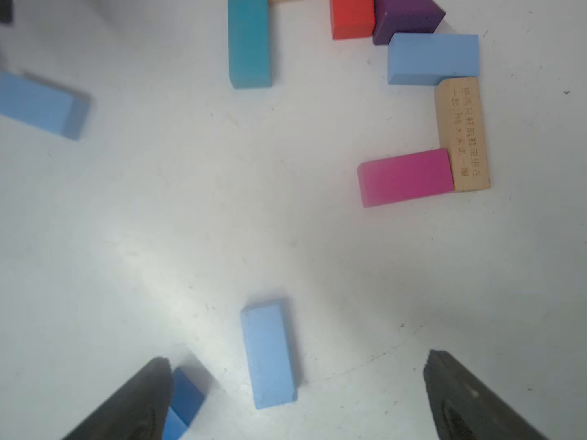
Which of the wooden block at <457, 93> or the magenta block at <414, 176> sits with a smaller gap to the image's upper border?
the wooden block
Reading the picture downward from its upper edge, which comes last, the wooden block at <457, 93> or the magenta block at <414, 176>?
the magenta block
